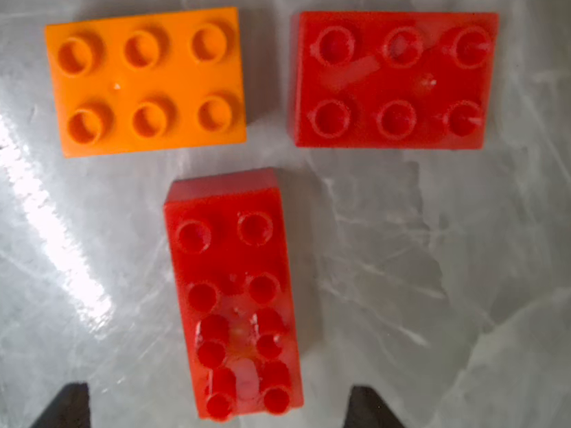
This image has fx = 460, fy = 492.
spatial distance the surface at (58, 51) to the surface at (143, 271): 71 millimetres
the surface at (460, 108) camera depth: 121 millimetres
less depth (the surface at (58, 51) vs the surface at (143, 271)): the surface at (58, 51)
